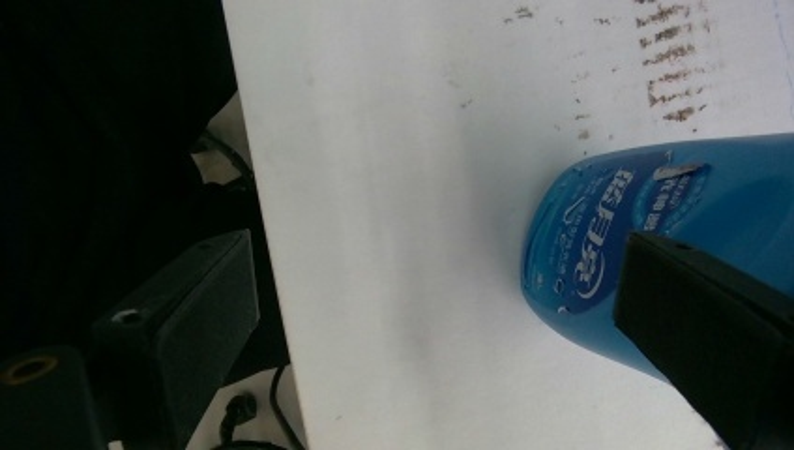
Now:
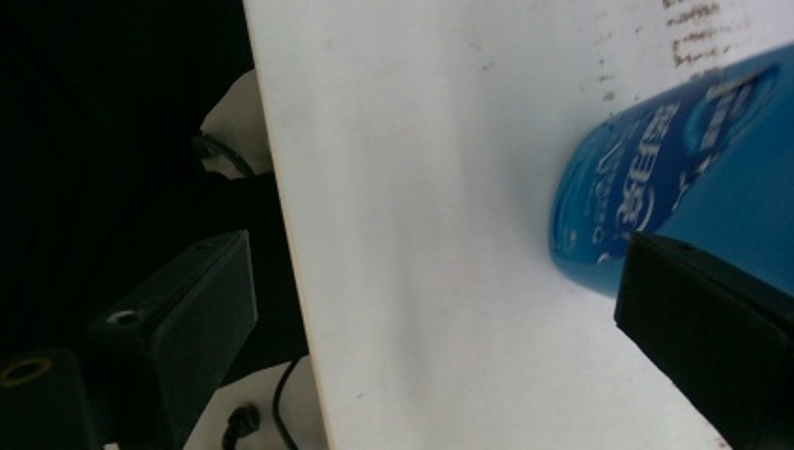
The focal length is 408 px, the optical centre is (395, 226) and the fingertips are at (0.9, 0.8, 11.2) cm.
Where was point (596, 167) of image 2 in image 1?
[562, 216]
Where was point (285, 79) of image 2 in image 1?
[268, 115]
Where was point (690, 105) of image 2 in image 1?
[642, 178]
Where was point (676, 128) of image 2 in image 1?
[628, 199]
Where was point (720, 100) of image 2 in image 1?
[664, 182]
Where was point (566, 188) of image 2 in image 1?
[537, 228]
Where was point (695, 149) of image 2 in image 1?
[640, 227]
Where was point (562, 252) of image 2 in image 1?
[530, 290]
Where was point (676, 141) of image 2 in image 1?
[627, 213]
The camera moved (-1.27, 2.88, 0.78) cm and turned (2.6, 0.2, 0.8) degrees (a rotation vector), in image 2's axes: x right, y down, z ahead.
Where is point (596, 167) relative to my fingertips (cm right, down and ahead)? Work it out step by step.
In image 1: (562, 216)
Lens distortion: small
With the camera's turn undone = (562, 216) rotated by (-2.6, -0.2, -0.8) degrees = (560, 232)
Shift in y = 232 − 167 = 65 px
Pixels from centre = 232 − 226 = 6 px
Depth = (focal length × move down − pixels from centre × move ahead) / shift = (408 × 2.88 − 6 × 0.78) / 65 = (1175.04 − 4.68) / 65 = 1170.36 / 65 = 18.0 cm
Right of the camera = (x − centre x) × depth / focal length = (596 − 395) × 18.0 / 408 = 8.9 cm
Down from the camera = (y − centre y) × depth / focal length = (167 − 226) × 18.0 / 408 = -2.6 cm
Offset = (right, down, depth) − fingertips = (8.9, -2.6, 18.0) − (0.9, 0.8, 11.2) = (8.0, -3.4, 6.8) cm
If I closed now, would that point be between the fingertips? no
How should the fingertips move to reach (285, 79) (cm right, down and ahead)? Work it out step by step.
In image 1: (268, 115)
Lens distortion: small
With the camera's turn undone = (268, 115) rotated by (-2.6, -0.2, -0.8) degrees = (266, 136)
Shift in y = 136 − 79 = 57 px
Pixels from centre = 136 − 226 = -90 px
Depth = (focal length × move down − pixels from centre × move ahead) / shift = (408 × 2.88 − (-90) × 0.78) / 57 = (1175.04 − (-70.2)) / 57 = 1245.24 / 57 = 21.8 cm
Right of the camera = (x − centre x) × depth / focal length = (285 − 395) × 21.8 / 408 = -5.9 cm
Down from the camera = (y − centre y) × depth / focal length = (79 − 226) × 21.8 / 408 = -7.9 cm
Offset = (right, down, depth) − fingertips = (-5.9, -7.9, 21.8) − (0.9, 0.8, 11.2) = (-6.8, -8.7, 10.6) cm
If I closed now, would that point be between the fingertips? no
